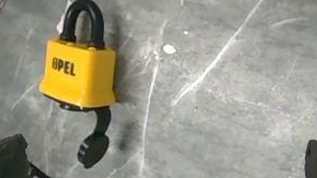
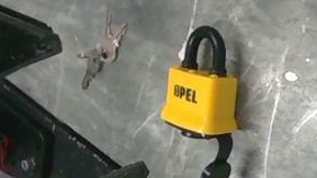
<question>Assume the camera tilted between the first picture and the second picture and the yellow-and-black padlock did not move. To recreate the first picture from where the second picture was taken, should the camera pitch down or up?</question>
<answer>down</answer>
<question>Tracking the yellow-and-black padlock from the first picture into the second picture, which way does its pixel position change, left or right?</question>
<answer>right</answer>
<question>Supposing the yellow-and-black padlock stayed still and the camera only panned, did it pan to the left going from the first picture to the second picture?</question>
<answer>yes</answer>
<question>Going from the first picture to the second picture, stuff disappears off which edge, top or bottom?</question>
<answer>bottom</answer>
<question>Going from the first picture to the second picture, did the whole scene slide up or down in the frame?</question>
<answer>down</answer>
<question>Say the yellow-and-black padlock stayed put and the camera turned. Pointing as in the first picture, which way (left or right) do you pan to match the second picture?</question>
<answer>left</answer>
